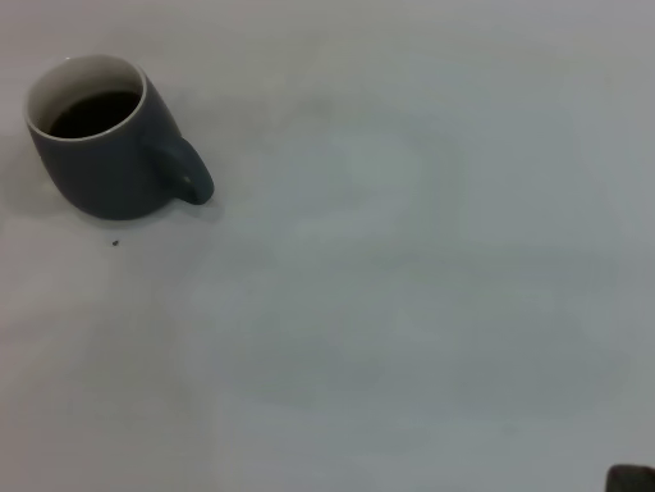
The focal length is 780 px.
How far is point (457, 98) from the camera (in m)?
0.634
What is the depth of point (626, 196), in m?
0.586
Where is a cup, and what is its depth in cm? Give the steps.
Pixel: (108, 165)
Opposite edges: (54, 184), (168, 110)
Span in the image = sqrt((168 - 54)**2 + (184 - 110)**2) = 136 px
Actual span ~ 9.8 cm
Distance = focal length * actual span / span in the image = 780 * 9.8 / 136 = 56.2 cm
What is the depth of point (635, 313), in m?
0.539
